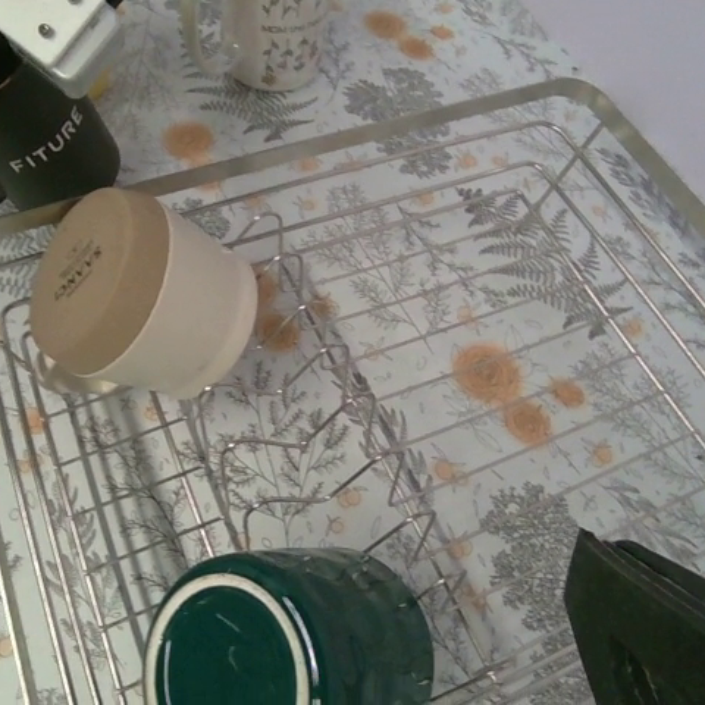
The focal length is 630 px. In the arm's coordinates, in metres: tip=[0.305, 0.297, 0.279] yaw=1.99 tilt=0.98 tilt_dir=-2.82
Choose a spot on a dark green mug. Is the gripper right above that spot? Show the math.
Dark green mug: at (294, 633)
Going straight down, the gripper lands at: (243, 658)
Offset right in the picture ~ 0.016 m
Offset up in the picture ~ 0.007 m
Picture right, in the arm's axes = (cos(yaw), sin(yaw)) = (cos(1.99), sin(1.99)) = (-0.407, 0.913)
Picture up, in the arm's axes = (-sin(yaw), cos(yaw)) = (-0.913, -0.407)
Move = offset right * picture right + offset up * picture up = 0.016 * (-0.407, 0.913) + 0.007 * (-0.913, -0.407) = (-0.013, 0.012) m
New position = tip + move = (0.305, 0.297) + (-0.013, 0.012) = (0.292, 0.309) m
Length of the move = sqrt((-0.013)**2 + 0.012**2) = 0.018 m
Lined up (within 0.02 m)? 0.018 < 0.02, so yes
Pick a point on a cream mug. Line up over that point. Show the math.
Cream mug: at (131, 294)
Going straight down, the gripper lands at: (243, 658)
Offset right in the picture ~ -0.054 m
Offset up in the picture ~ 0.142 m
Picture right, in the arm's axes = (cos(yaw), sin(yaw)) = (cos(1.99), sin(1.99)) = (-0.407, 0.913)
Picture up, in the arm's axes = (-sin(yaw), cos(yaw)) = (-0.913, -0.407)
Move = offset right * picture right + offset up * picture up = -0.054 * (-0.407, 0.913) + 0.142 * (-0.913, -0.407) = (-0.108, -0.107) m
New position = tip + move = (0.305, 0.297) + (-0.108, -0.107) = (0.197, 0.190) m
Length of the move = sqrt((-0.108)**2 + (-0.107)**2) = 0.152 m
Lined up before the move (within 0.02 m)? 0.152 >= 0.02, so no
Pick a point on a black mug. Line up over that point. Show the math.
Black mug: at (15, 124)
Going straight down, the gripper lands at: (243, 658)
Offset right in the picture ~ -0.134 m
Offset up in the picture ~ 0.264 m
Picture right, in the arm's axes = (cos(yaw), sin(yaw)) = (cos(1.99), sin(1.99)) = (-0.407, 0.913)
Picture up, in the arm's axes = (-sin(yaw), cos(yaw)) = (-0.913, -0.407)
Move = offset right * picture right + offset up * picture up = -0.134 * (-0.407, 0.913) + 0.264 * (-0.913, -0.407) = (-0.186, -0.230) m
New position = tip + move = (0.305, 0.297) + (-0.186, -0.230) = (0.119, 0.067) m
Length of the move = sqrt((-0.186)**2 + (-0.230)**2) = 0.296 m
Lined up before the move (within 0.02 m)? 0.296 >= 0.02, so no
